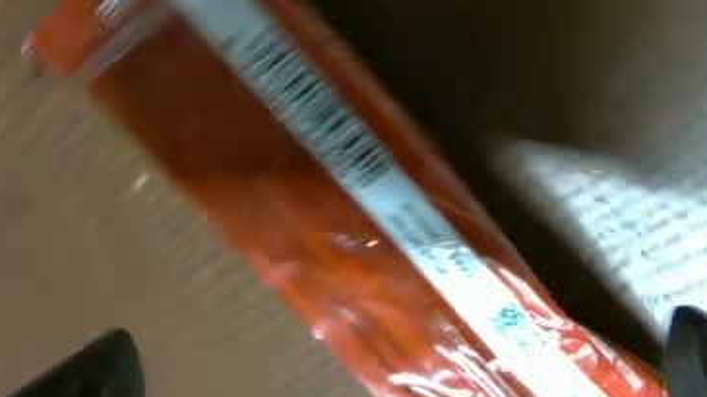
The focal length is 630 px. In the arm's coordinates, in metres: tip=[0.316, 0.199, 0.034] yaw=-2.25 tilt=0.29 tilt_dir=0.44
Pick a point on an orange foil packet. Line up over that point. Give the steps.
Orange foil packet: at (202, 49)
Where the gripper would land: (419, 296)
Offset right in the picture ≈ -0.039 m
Offset up in the picture ≈ 0.045 m
Picture right, in the arm's axes = (cos(yaw), sin(yaw)) = (cos(-2.25), sin(-2.25)) = (-0.628, -0.778)
Picture up, in the arm's axes = (-sin(yaw), cos(yaw)) = (0.778, -0.628)
Move = offset right × picture right + offset up × picture up = -0.039 × (-0.628, -0.778) + 0.045 × (0.778, -0.628) = (0.060, 0.002) m
Target = tip + move = (0.316, 0.199) + (0.060, 0.002) = (0.376, 0.201) m
Distance to move = √(0.060² + 0.002²) = 0.060 m
Lined up to begin with (within 0.02 m)? 0.060 ≥ 0.02, so no
